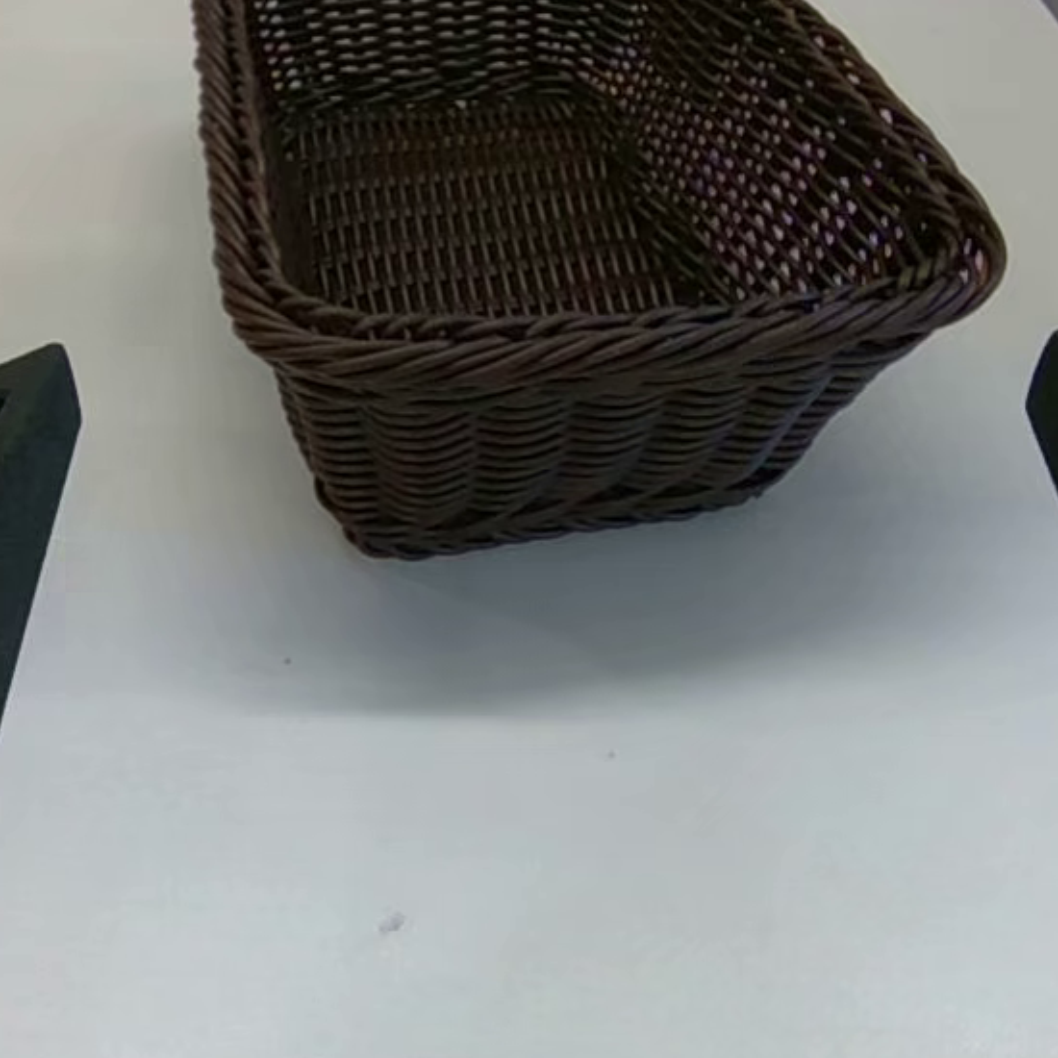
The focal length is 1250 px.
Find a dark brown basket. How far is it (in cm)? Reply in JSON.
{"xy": [601, 224], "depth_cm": 49.9}
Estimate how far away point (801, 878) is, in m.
0.30
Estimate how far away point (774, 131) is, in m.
0.43
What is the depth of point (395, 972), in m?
0.28
